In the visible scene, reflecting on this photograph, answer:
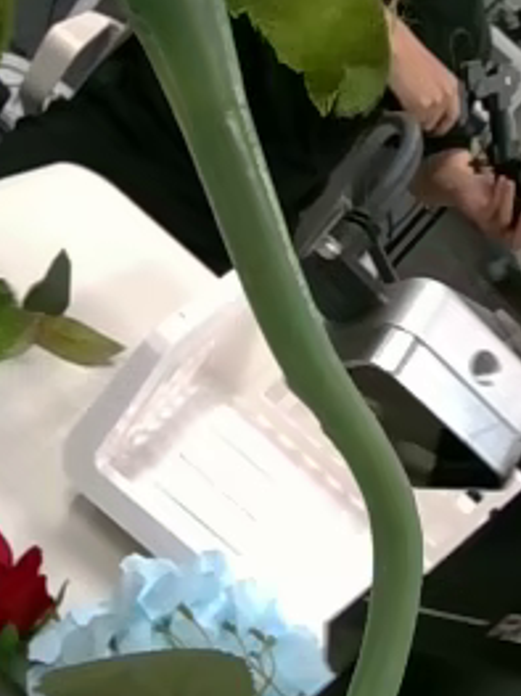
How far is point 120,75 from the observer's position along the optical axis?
4.541 feet

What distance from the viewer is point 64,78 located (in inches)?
55.52

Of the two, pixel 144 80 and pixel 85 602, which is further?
pixel 144 80

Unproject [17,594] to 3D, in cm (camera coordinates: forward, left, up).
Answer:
(49.0, 11.2, -11.4)

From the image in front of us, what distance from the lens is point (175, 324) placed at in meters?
0.63

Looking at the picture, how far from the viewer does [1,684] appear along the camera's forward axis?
0.51 metres

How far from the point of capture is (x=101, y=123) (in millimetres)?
1358

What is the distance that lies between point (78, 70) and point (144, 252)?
547mm

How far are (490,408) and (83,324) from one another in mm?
592

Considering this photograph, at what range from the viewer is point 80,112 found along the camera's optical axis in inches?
54.12

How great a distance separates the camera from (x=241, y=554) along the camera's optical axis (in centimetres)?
69.6

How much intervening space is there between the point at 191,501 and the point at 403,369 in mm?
512

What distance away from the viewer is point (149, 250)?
38.48 inches

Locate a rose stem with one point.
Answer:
[273,295]

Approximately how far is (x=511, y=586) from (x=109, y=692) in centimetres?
23.5

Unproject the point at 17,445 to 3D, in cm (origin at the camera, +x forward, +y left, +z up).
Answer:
(65.2, 14.9, -6.0)
